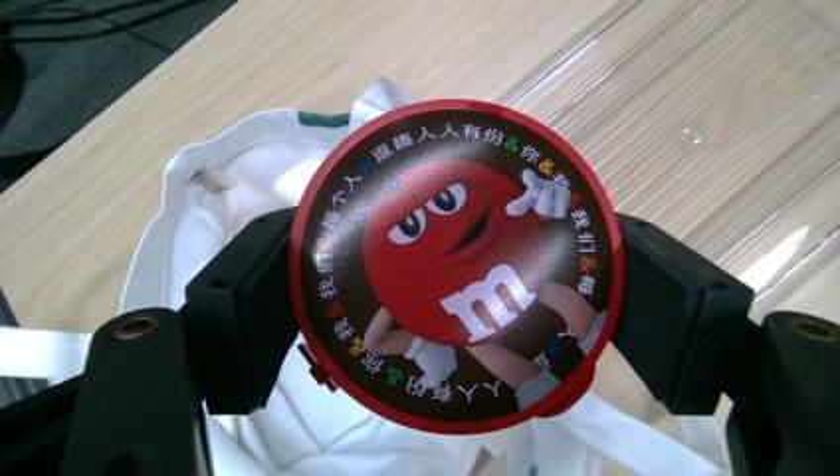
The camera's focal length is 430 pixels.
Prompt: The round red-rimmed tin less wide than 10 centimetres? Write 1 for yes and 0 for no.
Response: 1

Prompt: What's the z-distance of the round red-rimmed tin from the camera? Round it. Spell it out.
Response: Nine centimetres.

